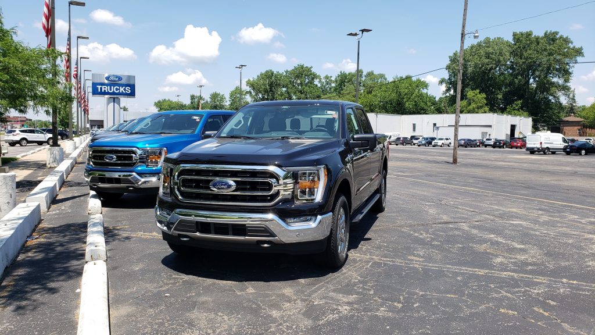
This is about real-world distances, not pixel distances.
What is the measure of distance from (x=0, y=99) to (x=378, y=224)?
12.1 metres

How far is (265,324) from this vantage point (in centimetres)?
371

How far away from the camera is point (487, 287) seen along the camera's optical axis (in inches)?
183

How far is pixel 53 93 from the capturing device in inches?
576

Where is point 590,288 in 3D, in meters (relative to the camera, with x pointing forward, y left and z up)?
(4.65, -2.97, -1.22)

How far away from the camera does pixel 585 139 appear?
4888cm

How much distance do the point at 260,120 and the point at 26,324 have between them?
11.8 feet

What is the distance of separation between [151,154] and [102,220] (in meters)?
1.79

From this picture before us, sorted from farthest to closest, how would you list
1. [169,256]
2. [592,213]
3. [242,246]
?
1. [592,213]
2. [169,256]
3. [242,246]

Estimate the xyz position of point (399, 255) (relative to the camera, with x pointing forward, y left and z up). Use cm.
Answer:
(575, -128, -110)

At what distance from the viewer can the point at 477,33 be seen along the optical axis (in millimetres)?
28359

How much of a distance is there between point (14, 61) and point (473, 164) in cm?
2199

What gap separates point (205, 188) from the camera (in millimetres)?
4637

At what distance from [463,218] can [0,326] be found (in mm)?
7085

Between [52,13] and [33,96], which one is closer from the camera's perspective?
[33,96]

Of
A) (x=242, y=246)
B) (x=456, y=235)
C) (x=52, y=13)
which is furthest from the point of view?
(x=52, y=13)

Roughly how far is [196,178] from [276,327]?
1.75 metres

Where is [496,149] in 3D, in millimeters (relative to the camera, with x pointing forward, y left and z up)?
(52656, -22855, 2035)

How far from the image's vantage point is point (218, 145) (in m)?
5.21

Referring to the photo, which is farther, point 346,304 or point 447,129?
point 447,129

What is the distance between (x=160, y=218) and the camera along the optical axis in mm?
4891

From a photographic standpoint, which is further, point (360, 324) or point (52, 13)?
point (52, 13)

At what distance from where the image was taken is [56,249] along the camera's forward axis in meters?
5.88
